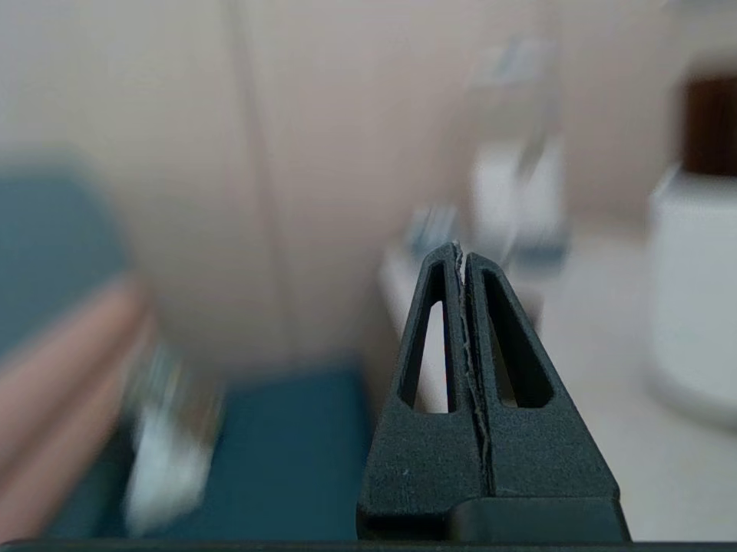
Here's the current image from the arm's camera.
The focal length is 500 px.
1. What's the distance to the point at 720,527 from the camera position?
about 0.38 m
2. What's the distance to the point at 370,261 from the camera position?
about 1.45 m
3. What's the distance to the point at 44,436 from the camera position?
about 0.77 m
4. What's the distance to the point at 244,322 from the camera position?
about 1.45 m
